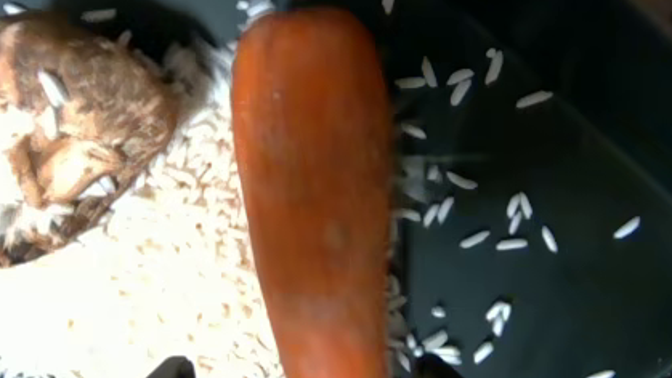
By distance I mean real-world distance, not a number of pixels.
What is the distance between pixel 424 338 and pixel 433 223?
0.032 m

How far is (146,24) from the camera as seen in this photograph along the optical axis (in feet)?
0.352

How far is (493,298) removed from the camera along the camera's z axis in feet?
0.429

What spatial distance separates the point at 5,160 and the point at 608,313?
141mm

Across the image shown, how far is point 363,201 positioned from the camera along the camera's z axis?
93mm

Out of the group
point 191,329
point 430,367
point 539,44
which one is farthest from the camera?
point 191,329

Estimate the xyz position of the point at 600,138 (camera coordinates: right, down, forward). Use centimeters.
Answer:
(5.7, -1.1, 11.7)

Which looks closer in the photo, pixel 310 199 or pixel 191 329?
pixel 310 199

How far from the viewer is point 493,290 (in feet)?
0.426

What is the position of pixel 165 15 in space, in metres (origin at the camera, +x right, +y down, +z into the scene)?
(-0.036, -0.036, 0.107)

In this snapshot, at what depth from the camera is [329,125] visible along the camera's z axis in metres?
0.088

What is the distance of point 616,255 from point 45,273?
0.455 ft

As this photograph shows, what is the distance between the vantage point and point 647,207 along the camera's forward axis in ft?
0.402

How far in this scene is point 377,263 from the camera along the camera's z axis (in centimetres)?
10.1

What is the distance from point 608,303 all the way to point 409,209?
5.6 centimetres

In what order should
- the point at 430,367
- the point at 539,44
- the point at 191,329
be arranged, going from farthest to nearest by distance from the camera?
the point at 191,329 → the point at 539,44 → the point at 430,367

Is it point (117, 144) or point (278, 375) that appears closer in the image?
point (117, 144)

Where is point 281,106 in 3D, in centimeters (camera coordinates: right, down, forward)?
(-0.9, -1.4, 8.7)

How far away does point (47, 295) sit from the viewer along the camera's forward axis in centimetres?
12.7

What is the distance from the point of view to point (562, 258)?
0.127 m

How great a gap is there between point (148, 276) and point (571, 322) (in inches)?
4.16

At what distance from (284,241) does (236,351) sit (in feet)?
0.174

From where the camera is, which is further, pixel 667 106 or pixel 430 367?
pixel 667 106
